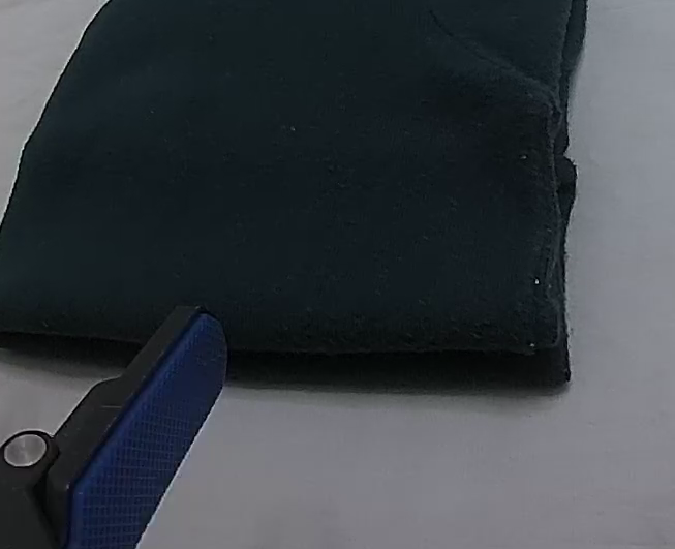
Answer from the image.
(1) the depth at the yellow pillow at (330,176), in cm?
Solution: not visible
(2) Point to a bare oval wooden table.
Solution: not in this picture
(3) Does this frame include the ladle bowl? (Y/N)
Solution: N
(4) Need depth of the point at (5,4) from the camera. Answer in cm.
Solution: 40.8
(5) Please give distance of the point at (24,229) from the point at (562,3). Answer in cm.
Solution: 23.5
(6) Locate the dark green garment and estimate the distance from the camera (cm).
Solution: (319,142), 21.2 centimetres
